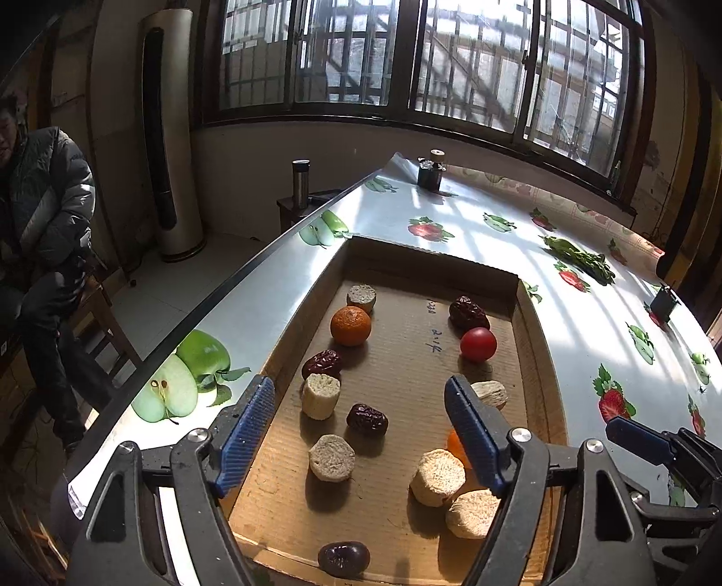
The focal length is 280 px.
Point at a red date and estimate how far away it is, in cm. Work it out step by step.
Pixel: (321, 363)
Edges: (303, 364), (342, 364)
Size in pixels = 342 - 303 = 39 px
Actual size ≈ 2.8 cm
Depth = focal length · actual size / size in pixels = 280 · 2.8 / 39 = 20.1 cm
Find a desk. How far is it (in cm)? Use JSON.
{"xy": [587, 325], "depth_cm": 27.9}
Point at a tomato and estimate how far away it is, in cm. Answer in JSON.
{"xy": [479, 344], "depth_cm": 21.1}
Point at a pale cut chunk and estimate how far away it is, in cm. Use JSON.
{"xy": [321, 396], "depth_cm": 16.6}
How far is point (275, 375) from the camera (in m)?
0.18
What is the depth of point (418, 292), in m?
0.29
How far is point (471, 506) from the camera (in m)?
0.11
